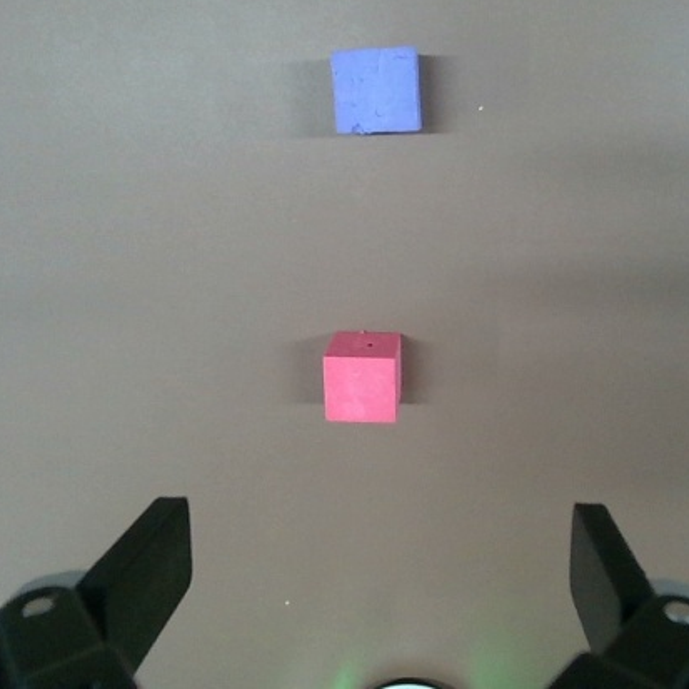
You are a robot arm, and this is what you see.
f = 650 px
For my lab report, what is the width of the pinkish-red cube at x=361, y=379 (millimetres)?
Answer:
About 65 millimetres
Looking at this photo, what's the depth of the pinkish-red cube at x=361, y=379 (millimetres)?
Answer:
About 537 millimetres
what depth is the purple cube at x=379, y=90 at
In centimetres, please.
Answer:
About 47.2 centimetres
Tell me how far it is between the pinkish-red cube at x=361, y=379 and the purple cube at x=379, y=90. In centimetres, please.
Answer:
About 22.9 centimetres
